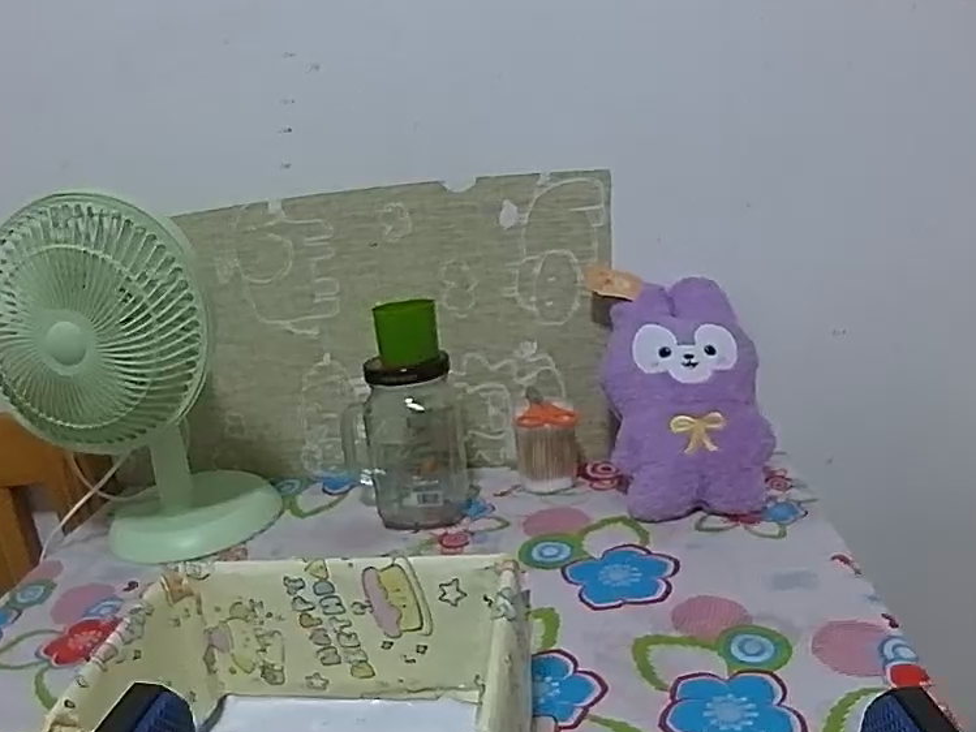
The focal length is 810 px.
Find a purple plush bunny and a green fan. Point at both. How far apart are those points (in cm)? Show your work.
Purple plush bunny: pixel (679, 362), depth ~ 67.2 cm
Green fan: pixel (86, 309), depth ~ 53.4 cm
Offset in the image plane ~ 46.3 cm
Depth offset = 67.2 - 53.4 = 13.8 cm
Total distance = sqrt(offset in the image plane**2 + depth offset**2) = sqrt(46.3**2 + 13.8**2) = 48.3 cm
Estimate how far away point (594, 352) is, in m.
0.78
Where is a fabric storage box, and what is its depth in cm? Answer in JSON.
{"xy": [361, 697], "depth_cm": 43.9}
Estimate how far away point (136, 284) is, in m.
0.54
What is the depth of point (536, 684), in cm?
46.9
